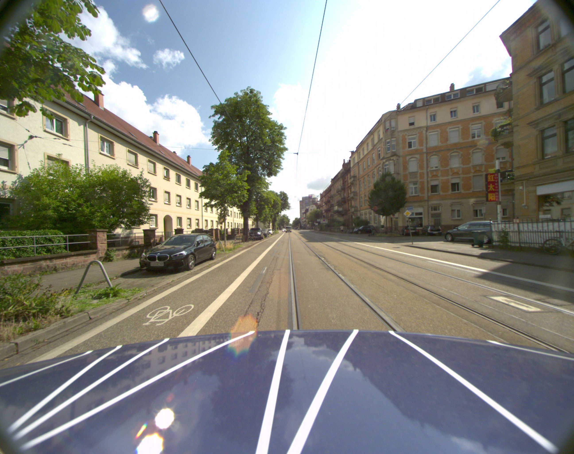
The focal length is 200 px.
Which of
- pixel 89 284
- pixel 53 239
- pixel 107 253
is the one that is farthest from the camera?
pixel 107 253

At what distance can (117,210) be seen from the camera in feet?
42.9

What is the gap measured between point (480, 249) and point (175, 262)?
51.6ft

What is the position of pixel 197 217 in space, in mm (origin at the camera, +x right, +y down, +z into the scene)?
(-14763, -1876, 32945)

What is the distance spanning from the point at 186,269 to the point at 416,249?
45.3 ft

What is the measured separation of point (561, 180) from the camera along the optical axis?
40.8 feet

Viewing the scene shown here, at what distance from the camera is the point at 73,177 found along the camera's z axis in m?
11.5

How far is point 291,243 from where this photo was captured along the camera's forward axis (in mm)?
20104

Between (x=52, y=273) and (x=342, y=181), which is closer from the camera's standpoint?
(x=52, y=273)

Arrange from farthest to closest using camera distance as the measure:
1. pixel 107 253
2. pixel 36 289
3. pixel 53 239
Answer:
pixel 107 253 → pixel 53 239 → pixel 36 289

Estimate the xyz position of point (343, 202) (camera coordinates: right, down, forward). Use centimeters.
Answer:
(1723, -816, 6238)

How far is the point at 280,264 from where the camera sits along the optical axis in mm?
9205

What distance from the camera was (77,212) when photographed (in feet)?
38.6

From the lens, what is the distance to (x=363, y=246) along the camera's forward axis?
15343 mm

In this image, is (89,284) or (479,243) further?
(479,243)

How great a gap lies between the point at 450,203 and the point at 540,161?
61.3ft

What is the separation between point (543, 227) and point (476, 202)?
26.7 metres

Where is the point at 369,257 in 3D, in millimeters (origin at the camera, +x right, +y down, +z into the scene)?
(4157, 1454, 10354)

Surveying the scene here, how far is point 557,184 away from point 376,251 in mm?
12224

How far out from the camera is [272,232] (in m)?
48.8

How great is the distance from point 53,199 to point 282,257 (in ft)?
40.2

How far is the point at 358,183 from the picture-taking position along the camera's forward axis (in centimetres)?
4844

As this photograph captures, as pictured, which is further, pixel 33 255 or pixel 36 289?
pixel 33 255
